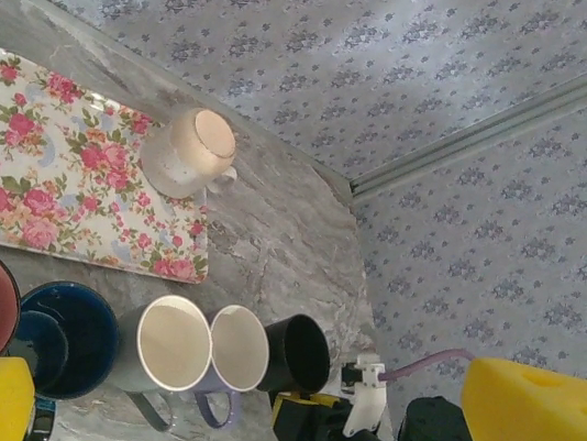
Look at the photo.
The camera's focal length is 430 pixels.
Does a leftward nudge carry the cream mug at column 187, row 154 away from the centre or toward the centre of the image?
away from the centre

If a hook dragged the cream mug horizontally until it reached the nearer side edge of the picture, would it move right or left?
left

